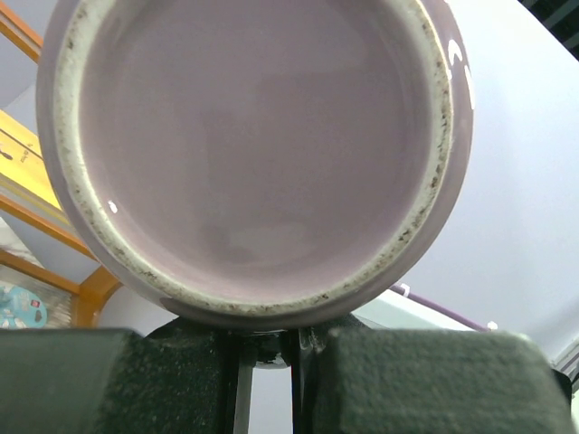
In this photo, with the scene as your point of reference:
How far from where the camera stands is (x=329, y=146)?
78mm

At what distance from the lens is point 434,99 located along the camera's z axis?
0.070m

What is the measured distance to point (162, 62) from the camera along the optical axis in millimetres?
75

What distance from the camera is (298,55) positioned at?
7.5cm

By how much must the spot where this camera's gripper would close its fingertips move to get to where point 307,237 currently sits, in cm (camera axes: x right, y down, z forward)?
(1.0, -1.5, -6.8)

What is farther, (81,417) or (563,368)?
(563,368)

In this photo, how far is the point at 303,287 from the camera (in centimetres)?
7.6

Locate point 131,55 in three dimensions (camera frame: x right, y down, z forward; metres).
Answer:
(-0.034, -0.035, 0.074)

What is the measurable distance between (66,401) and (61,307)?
64.7 centimetres

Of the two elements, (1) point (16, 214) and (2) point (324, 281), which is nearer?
(2) point (324, 281)

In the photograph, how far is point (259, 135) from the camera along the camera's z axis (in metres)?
0.078

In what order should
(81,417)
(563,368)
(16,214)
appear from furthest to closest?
(563,368), (16,214), (81,417)

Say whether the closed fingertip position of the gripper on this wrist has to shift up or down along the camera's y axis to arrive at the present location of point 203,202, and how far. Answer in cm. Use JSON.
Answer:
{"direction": "up", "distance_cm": 2.3}

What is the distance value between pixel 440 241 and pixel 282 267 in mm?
599

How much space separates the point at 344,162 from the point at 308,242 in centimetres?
2.0

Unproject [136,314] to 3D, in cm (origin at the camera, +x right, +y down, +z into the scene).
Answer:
(-28.3, 16.7, 63.7)

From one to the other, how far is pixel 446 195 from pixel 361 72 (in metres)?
0.032

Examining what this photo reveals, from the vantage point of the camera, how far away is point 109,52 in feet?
0.237

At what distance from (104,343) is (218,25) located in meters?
0.067

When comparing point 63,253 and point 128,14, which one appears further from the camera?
point 63,253

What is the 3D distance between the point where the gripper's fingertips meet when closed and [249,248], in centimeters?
6.9

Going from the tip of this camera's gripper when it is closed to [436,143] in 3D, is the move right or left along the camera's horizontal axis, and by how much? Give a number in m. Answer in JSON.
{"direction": "right", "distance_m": 0.036}

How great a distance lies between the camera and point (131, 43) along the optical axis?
0.074 metres

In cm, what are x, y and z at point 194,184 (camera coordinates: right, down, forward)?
(-2.2, -0.8, 8.0)

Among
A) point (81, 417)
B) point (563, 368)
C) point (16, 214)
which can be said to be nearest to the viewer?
point (81, 417)

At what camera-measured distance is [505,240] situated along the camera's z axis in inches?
24.39

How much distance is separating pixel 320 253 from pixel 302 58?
0.043 metres
